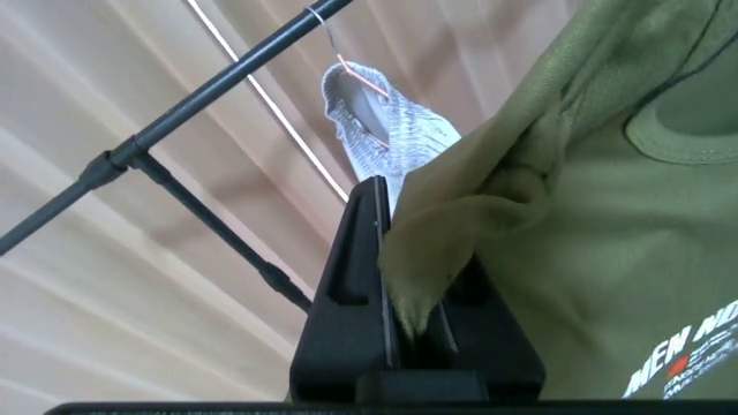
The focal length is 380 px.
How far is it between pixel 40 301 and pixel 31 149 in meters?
0.364

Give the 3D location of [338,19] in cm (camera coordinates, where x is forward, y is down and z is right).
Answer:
(64.1, -32.6, -4.8)

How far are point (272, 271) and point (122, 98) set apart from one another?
1.280ft

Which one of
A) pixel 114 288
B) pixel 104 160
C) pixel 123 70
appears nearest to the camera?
pixel 104 160

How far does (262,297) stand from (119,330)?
0.342 metres

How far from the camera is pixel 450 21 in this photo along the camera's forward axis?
682 millimetres

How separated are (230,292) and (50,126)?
1.606ft

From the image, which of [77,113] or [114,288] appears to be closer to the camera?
[77,113]

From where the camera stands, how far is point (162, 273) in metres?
0.832

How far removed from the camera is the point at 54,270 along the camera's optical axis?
2.499ft

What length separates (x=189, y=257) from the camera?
82.1cm

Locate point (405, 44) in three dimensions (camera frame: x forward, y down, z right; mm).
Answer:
(685, -301, 72)

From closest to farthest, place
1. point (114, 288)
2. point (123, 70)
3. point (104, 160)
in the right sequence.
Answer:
point (104, 160) < point (123, 70) < point (114, 288)

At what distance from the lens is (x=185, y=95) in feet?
2.137

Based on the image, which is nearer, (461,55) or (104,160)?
(104,160)

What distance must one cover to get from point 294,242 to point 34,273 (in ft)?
1.738

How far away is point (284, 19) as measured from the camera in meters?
0.628

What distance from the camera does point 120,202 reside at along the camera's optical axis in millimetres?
715

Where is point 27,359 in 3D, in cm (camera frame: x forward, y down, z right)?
(86.3, 35.4, -79.3)

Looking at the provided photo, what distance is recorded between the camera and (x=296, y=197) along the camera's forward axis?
815 mm

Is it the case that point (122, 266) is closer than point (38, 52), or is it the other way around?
point (38, 52)

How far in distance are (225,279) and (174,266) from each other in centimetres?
11.4

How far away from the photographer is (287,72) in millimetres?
665
